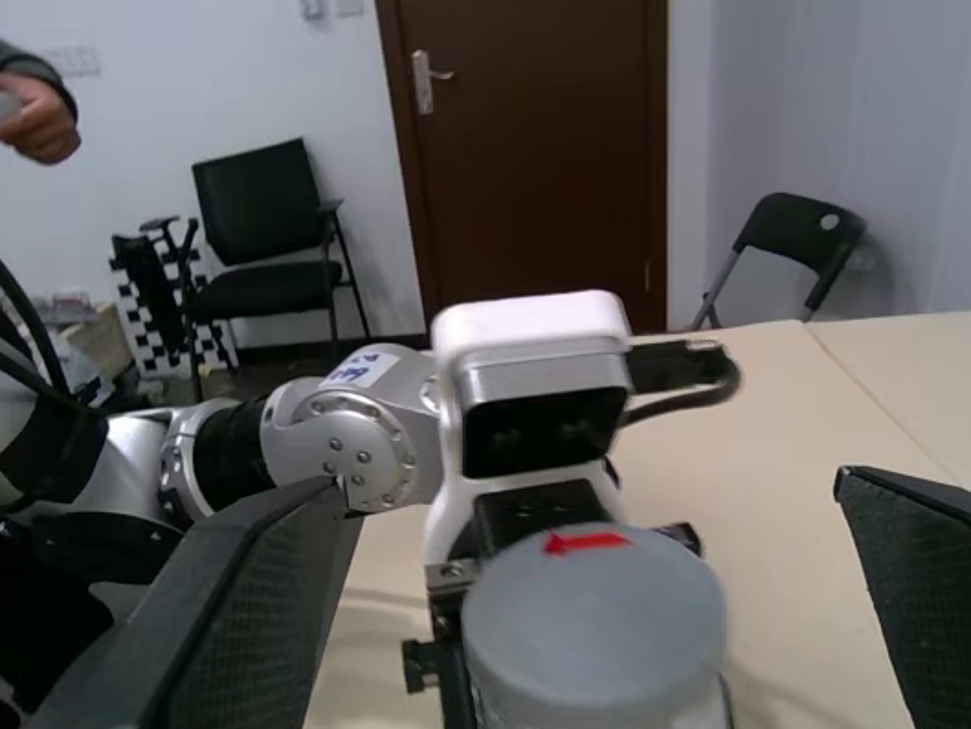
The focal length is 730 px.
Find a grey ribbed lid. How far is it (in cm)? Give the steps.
Position in the image: (597, 641)
Edges: (463, 629), (725, 629)
Size in pixels = 725 - 463 = 262 px
Actual size ≈ 4.4 cm
Distance from the camera = focal length × actual size / size in pixels = 730 × 4.4 / 262 = 12.3 cm
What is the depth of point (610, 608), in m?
0.124
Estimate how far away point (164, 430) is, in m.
0.327
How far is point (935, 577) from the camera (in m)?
0.079
